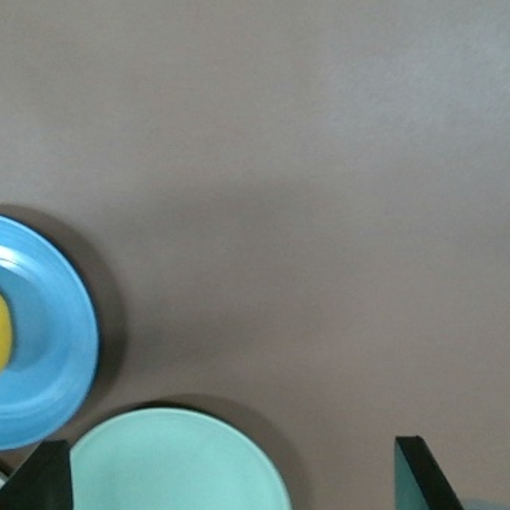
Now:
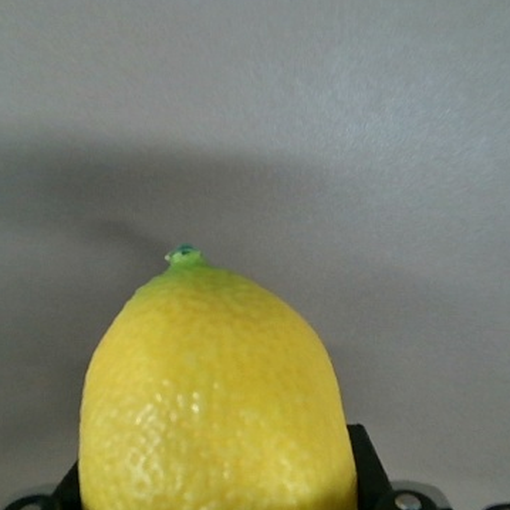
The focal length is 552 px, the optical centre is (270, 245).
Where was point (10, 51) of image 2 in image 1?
[449, 187]
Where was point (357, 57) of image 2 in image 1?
out of view
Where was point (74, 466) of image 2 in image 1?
on the gripper
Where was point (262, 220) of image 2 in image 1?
out of view
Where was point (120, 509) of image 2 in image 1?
moved
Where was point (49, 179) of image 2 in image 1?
[483, 239]
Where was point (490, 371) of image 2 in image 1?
out of view
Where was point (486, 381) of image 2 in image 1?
out of view
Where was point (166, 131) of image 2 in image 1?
out of view
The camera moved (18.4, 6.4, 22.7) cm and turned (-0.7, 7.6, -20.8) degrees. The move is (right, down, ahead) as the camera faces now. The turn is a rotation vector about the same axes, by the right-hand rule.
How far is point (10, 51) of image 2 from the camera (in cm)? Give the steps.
Same point in image 1: (449, 187)
Lens distortion: small
Corrected for the turn = (449, 187) rotated by (0.7, -7.6, 20.8) degrees = (382, 235)
Disparity in x = 382 - 10 = 372 px
Pixels from centre = 382 - 270 = 112 px
Depth = (focal length * move right - pixels from centre * move ahead) / disparity = (552 * 18.4 - 112 * 22.7) / 372 = (10156.8 - 2542.4) / 372 = 7614.4 / 372 = 20.5 cm
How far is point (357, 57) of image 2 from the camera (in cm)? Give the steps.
Same point in image 1: out of view, so can't triangulate
Estimated depth: about 20.3 cm
